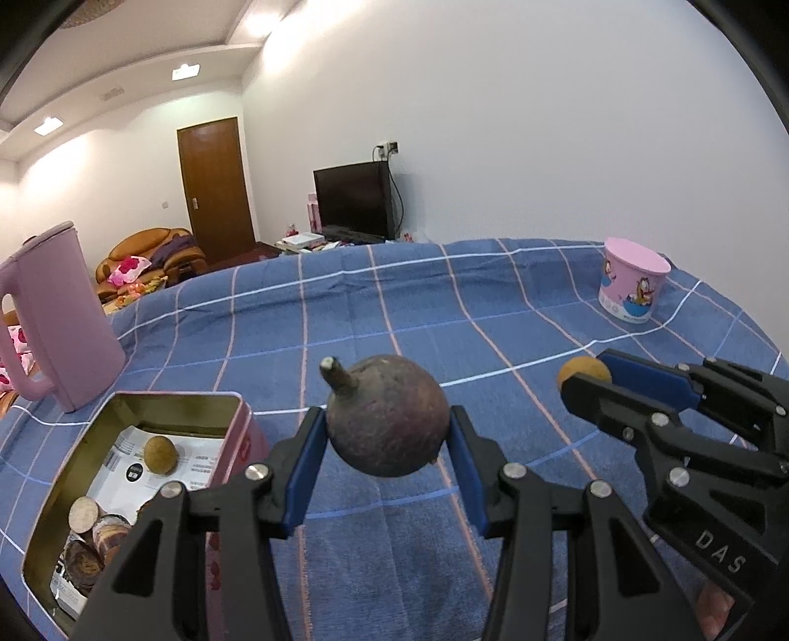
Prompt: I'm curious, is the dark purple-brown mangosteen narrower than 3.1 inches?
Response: yep

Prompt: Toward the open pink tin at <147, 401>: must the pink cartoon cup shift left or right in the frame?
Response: left

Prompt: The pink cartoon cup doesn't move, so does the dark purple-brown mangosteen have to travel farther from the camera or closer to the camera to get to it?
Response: farther

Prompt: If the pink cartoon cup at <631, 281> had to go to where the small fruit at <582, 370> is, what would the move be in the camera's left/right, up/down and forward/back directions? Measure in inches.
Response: left 8.2 inches / down 3.2 inches / back 6.2 inches

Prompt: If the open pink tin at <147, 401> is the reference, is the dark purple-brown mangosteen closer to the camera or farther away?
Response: closer

